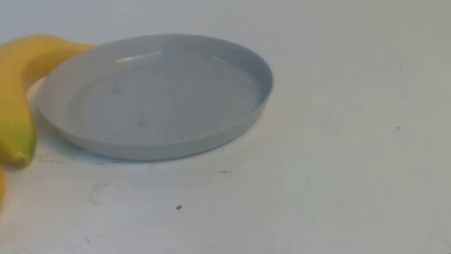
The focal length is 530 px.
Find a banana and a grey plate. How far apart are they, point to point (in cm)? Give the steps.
Banana: at (28, 57), depth ≈ 43.7 cm
Grey plate: at (152, 97), depth ≈ 44.9 cm
Offset across the image ≈ 10.1 cm
Depth offset = 44.9 − 43.7 = 1.2 cm
Total distance = √(offset across the image² + depth offset²) = √(10.1² + 1.2²) = 10.2 cm
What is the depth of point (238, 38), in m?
0.56
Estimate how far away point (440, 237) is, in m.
0.33
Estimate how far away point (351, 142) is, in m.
0.41
